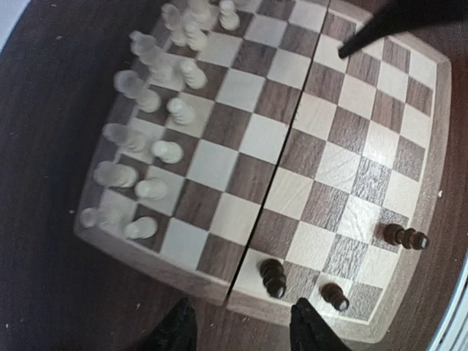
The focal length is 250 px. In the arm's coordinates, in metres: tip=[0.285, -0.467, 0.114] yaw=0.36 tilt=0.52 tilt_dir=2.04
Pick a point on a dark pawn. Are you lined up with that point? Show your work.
Dark pawn: pixel (272, 272)
Where the gripper would land: (250, 266)
Error right in the image ~ 0.015 m
Error up in the image ~ 0.003 m
Image right, in the arm's axes = (cos(yaw), sin(yaw)) = (cos(0.36), sin(0.36)) = (0.936, 0.352)
Image up, in the arm's axes = (-sin(yaw), cos(yaw)) = (-0.352, 0.936)
Move = error right * image right + error up * image up = 0.015 * (0.936, 0.352) + 0.003 * (-0.352, 0.936) = (0.013, 0.008) m
New position = tip + move = (0.285, -0.467) + (0.013, 0.008) = (0.298, -0.459) m
Length of the move = sqrt(0.013**2 + 0.008**2) = 0.015 m
Lined up (within 0.02 m)? 0.015 < 0.02, so yes
